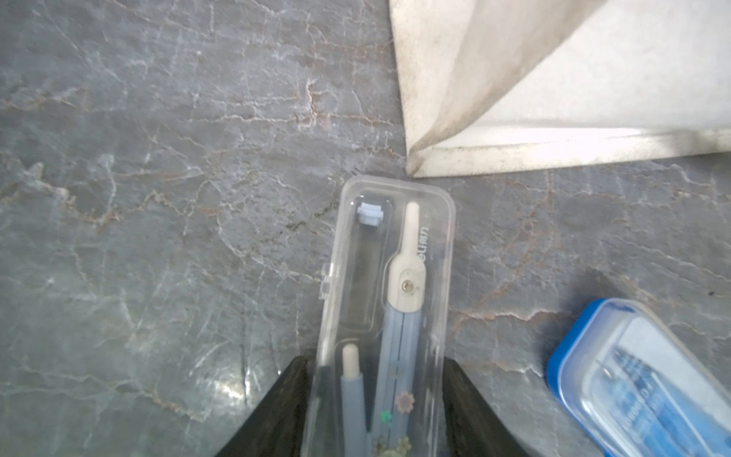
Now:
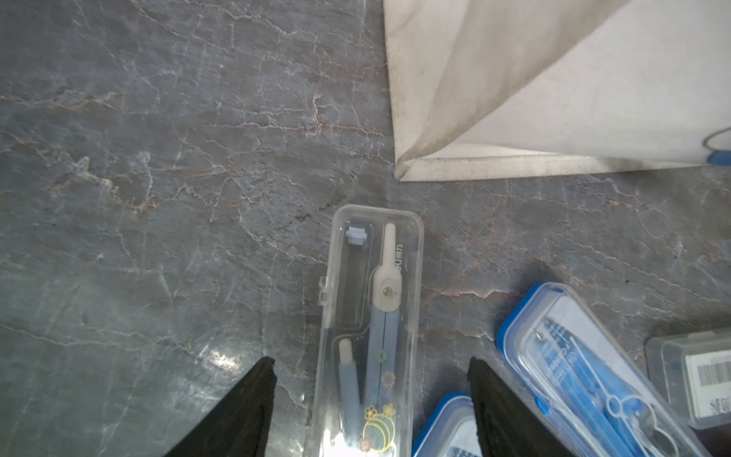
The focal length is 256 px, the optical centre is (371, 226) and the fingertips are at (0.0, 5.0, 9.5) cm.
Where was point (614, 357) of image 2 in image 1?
[714, 400]
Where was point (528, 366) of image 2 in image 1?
[596, 415]
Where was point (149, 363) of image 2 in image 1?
[105, 415]
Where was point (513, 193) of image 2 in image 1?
[555, 187]
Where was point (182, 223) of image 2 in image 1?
[150, 238]
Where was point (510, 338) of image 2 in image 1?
[567, 374]
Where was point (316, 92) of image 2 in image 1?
[309, 77]
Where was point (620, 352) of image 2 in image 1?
[722, 393]
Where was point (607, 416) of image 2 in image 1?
out of view
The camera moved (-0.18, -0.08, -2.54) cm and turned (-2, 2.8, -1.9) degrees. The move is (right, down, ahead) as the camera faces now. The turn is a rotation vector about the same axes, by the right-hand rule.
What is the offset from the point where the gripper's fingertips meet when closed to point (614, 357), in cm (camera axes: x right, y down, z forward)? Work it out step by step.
In image 1: (714, 400)
Lens distortion: small
Without the rotation = (714, 400) rotated by (2, -2.8, 1.9) degrees = (669, 388)
Parallax in x = 669 − 614 = 55 px
Pixels from centre = 669 − 371 = 298 px
Depth = (focal length × move right − pixels from centre × move ahead) / parallax = (256 × (-0.18) − 298 × (-2.54)) / 55 = (-46.08 − (-756.92)) / 55 = 710.84 / 55 = 12.9 cm
Right of the camera ≈ 12.3 cm
Down from the camera ≈ 6.2 cm
From the fingertips = (right, down, depth) − fingertips = (12.3, 6.2, 12.9) − (0.0, 5.0, 9.5) = (12.3, 1.2, 3.4) cm
Between the fingers? no
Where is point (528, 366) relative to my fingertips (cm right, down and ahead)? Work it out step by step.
In image 1: (596, 415)
Lens distortion: small
Without the rotation = (596, 415) rotated by (2, -2.8, 1.9) degrees = (564, 401)
Parallax in x = 564 − 528 = 36 px
Pixels from centre = 564 − 371 = 193 px
Depth = (focal length × move right − pixels from centre × move ahead) / parallax = (256 × (-0.18) − 193 × (-2.54)) / 36 = (-46.08 − (-490.22)) / 36 = 444.14 / 36 = 12.3 cm
Right of the camera ≈ 7.5 cm
Down from the camera ≈ 6.3 cm
From the fingertips = (right, down, depth) − fingertips = (7.5, 6.3, 12.3) − (0.0, 5.0, 9.5) = (7.5, 1.3, 2.8) cm
Between the fingers? no
